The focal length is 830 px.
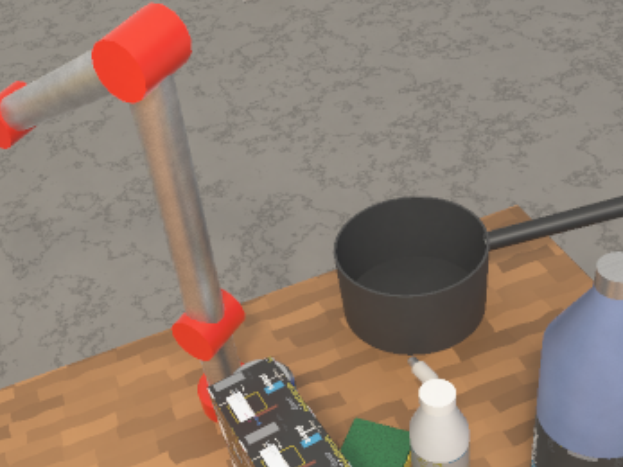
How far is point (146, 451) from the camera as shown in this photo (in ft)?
2.907

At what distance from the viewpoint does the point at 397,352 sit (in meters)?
0.950

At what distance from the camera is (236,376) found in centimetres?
66.2

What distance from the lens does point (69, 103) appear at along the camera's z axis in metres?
0.741

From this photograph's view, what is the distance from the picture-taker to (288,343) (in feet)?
3.231

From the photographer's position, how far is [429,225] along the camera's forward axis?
103.1 centimetres

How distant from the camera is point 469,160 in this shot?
235.4cm

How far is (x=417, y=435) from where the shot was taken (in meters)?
0.721

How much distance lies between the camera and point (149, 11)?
63.0 cm
